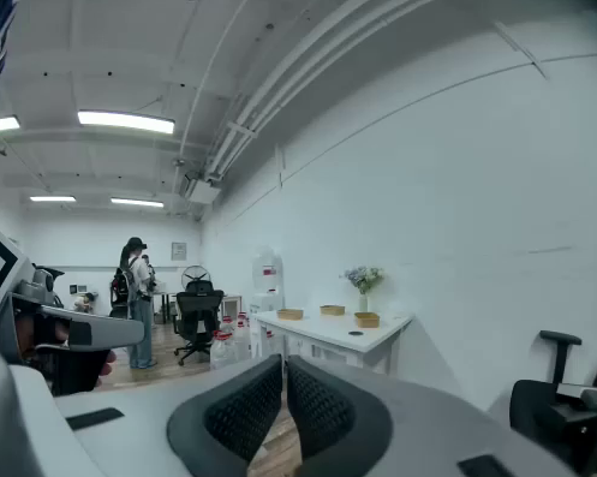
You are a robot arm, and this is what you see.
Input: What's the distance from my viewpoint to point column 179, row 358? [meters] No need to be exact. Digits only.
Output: 1.8
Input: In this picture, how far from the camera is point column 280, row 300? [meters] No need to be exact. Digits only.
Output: 1.9
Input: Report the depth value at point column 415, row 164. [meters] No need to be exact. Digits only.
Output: 1.1
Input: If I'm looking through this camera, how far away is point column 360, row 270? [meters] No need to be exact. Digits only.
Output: 1.2
